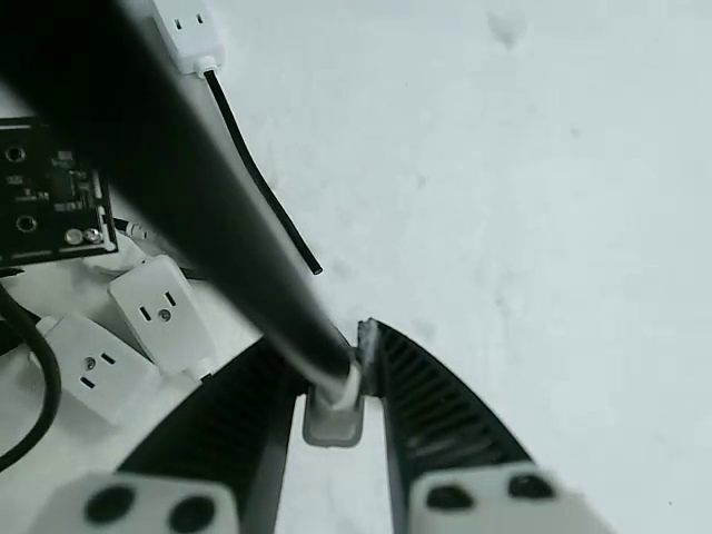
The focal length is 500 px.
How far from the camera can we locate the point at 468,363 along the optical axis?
259 millimetres

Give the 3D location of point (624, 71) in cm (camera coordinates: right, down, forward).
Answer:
(17.5, -13.2, 34.0)

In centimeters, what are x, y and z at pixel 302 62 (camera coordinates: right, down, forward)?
(-3.9, -12.4, 30.4)

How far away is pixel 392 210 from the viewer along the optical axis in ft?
0.922

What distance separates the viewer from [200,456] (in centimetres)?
8.5

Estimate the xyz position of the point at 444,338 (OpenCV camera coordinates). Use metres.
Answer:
(0.041, 0.037, 0.261)

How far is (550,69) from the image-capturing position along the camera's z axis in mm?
331

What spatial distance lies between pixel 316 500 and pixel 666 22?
394mm

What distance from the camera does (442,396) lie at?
103 millimetres

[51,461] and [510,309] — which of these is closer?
[51,461]

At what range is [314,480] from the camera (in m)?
0.230

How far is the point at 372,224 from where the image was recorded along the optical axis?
0.277 m

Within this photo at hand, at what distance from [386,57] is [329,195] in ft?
0.340

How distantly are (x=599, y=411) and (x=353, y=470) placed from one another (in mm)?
131

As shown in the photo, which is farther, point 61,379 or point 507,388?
point 507,388

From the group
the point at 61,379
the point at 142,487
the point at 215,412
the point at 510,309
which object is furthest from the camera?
the point at 510,309

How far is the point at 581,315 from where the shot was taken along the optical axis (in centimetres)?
27.7

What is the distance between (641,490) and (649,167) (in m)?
0.191

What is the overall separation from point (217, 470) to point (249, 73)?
0.263 m

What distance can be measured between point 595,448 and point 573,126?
19.3 centimetres

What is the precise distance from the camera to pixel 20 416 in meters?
0.221

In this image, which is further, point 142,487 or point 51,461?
point 51,461

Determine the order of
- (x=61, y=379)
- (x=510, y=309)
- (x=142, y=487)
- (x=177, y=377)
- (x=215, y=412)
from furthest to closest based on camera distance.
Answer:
(x=510, y=309) > (x=177, y=377) > (x=61, y=379) > (x=215, y=412) > (x=142, y=487)
